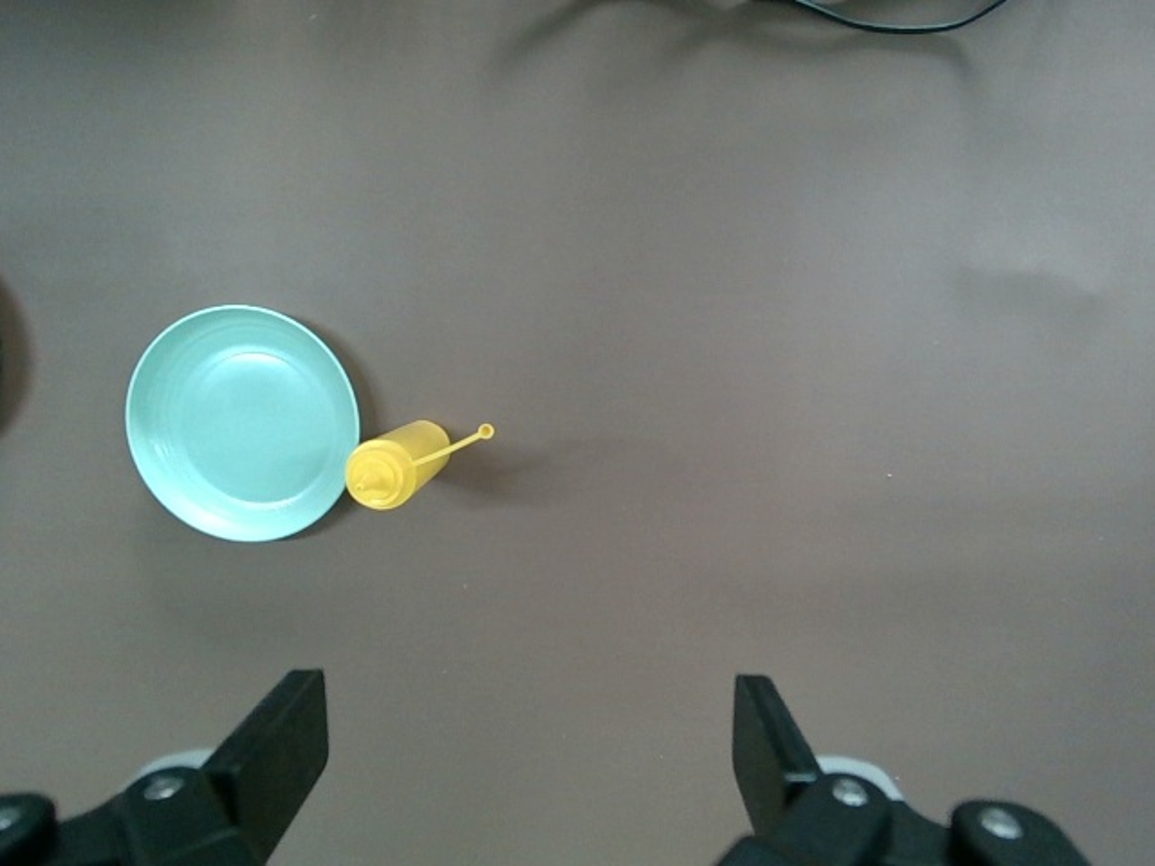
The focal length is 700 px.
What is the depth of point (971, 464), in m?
0.59
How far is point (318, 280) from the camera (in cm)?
58.8
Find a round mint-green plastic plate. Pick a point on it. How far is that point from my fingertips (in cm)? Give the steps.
Where the fingertips would meet: at (536, 690), depth ≈ 16.4 cm
Round mint-green plastic plate: at (242, 423), depth ≈ 59.9 cm
Forward = object depth - fingertip depth = 59.9 - 16.4 = 43.5 cm
Right of the fingertips ≈ -28.2 cm
Down from the fingertips ≈ -7.1 cm
Total distance = √(forward² + right² + down²) = √(43.5² + (-28.2)² + (-7.1)²) = 52.3 cm
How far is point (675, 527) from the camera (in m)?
0.60
